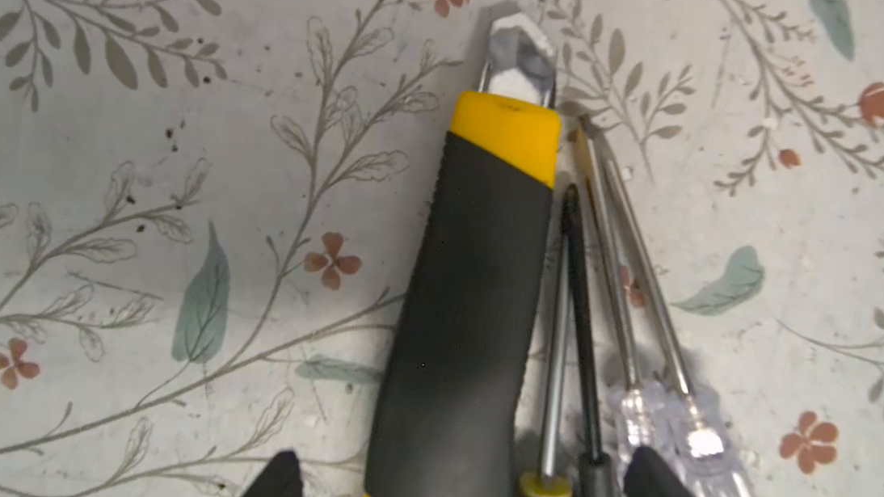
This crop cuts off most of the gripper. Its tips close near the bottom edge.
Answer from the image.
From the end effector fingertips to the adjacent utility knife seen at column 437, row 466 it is 1.8 inches.
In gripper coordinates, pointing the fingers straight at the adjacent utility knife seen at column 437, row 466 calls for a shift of 0.2 inches left and 1.3 inches down.
